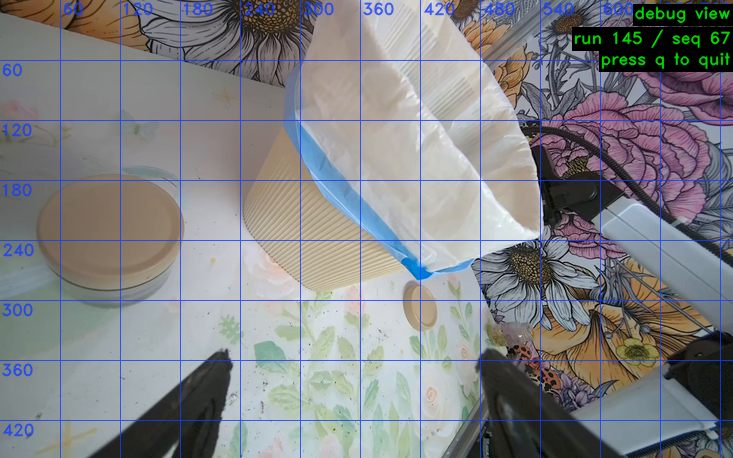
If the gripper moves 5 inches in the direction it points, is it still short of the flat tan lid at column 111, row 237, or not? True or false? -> false
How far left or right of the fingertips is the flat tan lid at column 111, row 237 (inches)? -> 7 to the left
